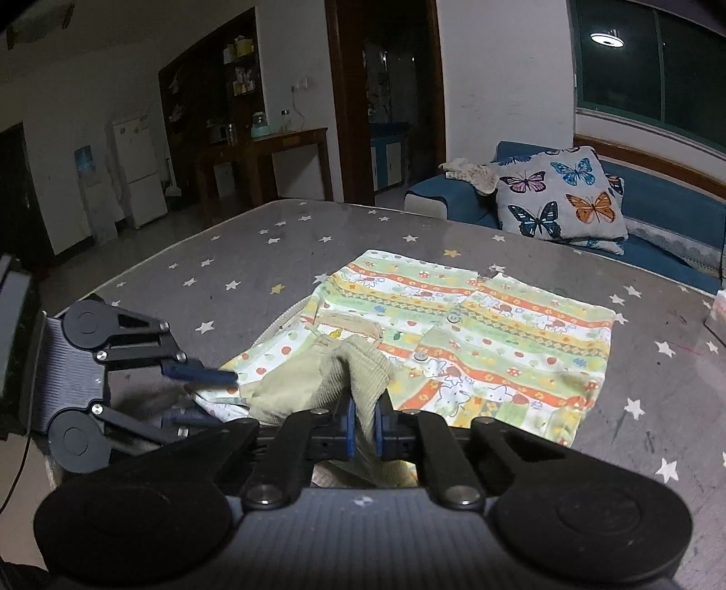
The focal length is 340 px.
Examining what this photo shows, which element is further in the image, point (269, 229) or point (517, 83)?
point (517, 83)

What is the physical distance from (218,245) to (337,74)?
2146 millimetres

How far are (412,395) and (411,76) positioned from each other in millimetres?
4322

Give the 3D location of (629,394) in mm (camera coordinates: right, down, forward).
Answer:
(239, 72, 228)

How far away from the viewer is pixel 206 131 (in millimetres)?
3736

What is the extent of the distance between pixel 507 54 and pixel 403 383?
6.560 feet

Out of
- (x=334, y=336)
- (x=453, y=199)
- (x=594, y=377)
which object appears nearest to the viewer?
(x=594, y=377)

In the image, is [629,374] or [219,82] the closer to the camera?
[629,374]

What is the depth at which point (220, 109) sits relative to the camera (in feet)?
11.756

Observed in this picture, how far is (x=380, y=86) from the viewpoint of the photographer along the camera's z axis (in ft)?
11.004

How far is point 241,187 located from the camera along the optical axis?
4.112 meters

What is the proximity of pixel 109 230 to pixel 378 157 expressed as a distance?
3.499m

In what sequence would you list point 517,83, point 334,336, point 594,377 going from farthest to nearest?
point 517,83
point 334,336
point 594,377

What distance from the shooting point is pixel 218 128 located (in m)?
3.858

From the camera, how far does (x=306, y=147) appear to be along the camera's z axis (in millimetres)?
2517

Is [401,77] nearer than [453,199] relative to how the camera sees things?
No

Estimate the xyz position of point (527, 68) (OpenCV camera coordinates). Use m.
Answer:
(0.900, -1.344, 1.323)

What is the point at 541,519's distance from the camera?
44mm

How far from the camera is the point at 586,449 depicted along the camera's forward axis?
196mm

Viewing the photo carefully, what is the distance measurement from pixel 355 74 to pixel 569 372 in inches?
102.91

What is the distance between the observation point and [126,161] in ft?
9.943

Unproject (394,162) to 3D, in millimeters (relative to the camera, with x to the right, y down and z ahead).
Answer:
(323, -1582, 3275)

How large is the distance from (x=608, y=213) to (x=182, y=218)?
159.89 inches
